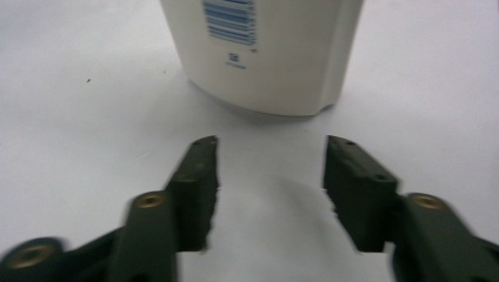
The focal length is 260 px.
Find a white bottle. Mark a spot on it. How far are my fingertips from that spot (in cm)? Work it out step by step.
Where the fingertips would meet: at (269, 155), depth ≈ 11.2 cm
White bottle: at (264, 48), depth ≈ 10.9 cm
Ahead = object depth - fingertip depth = 10.9 - 11.2 = -0.3 cm
Right of the fingertips ≈ -0.2 cm
Down from the fingertips ≈ -4.6 cm
Distance = sqrt(ahead^2 + right^2 + down^2) = sqrt((-0.3)^2 + (-0.2)^2 + (-4.6)^2) = 4.6 cm
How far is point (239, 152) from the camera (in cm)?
14.2
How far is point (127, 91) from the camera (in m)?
0.169
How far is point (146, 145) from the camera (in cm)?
14.9
